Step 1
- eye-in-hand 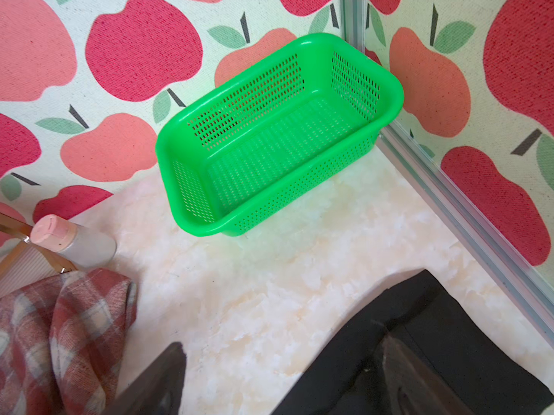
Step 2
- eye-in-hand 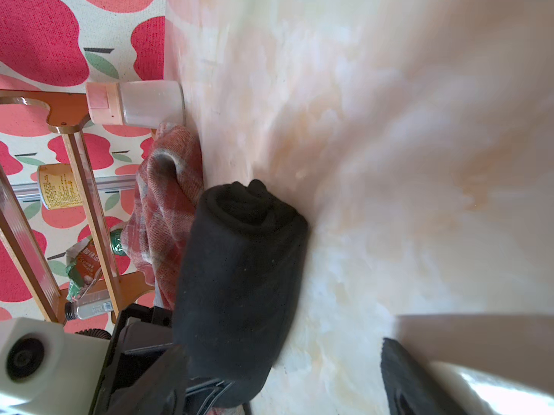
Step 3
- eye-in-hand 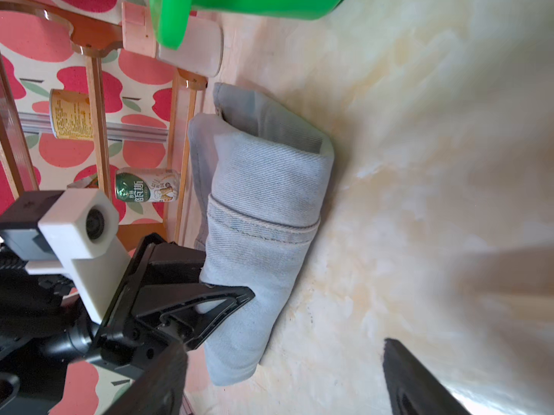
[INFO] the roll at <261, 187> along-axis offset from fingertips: 7.4 cm
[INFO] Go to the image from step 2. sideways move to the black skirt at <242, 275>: left by 1.9 cm
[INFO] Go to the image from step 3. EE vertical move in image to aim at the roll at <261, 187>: up
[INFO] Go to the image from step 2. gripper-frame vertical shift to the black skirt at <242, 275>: up by 0.8 cm
